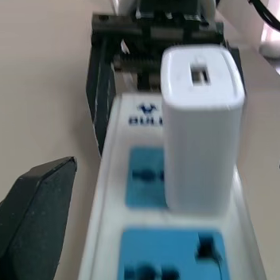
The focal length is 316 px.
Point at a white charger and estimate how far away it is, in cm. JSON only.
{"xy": [203, 123], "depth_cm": 9.7}
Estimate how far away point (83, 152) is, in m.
0.186
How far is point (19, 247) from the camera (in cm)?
6.3
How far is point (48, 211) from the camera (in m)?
0.078
